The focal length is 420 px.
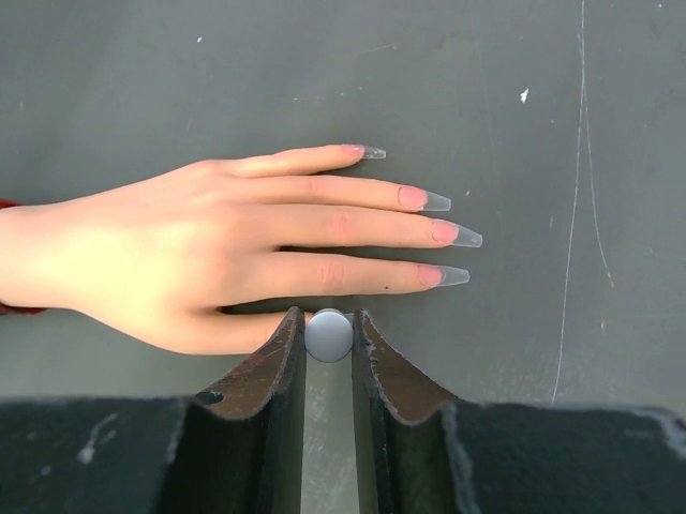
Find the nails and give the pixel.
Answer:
(450,232)

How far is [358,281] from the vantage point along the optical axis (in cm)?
17.3

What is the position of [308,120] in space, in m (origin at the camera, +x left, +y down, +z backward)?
(0.017, -0.069, -0.205)

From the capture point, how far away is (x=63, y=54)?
0.781 feet

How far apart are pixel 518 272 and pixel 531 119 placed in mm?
69

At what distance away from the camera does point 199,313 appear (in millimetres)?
175

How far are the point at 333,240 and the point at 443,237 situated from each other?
0.151 feet

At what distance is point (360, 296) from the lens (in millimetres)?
188

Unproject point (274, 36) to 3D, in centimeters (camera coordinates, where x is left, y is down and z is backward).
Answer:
(3.5, -11.6, -21.5)

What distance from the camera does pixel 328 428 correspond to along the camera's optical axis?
18.2 cm

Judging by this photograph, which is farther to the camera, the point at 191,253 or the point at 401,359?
the point at 191,253

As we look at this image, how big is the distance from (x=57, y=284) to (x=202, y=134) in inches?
3.83

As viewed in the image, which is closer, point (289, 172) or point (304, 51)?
point (289, 172)

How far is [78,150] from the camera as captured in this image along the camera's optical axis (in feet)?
0.742

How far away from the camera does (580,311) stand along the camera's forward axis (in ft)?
0.561

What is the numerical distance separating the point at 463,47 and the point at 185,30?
0.147 meters

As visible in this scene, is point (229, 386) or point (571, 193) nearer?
point (229, 386)

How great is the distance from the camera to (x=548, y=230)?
178mm
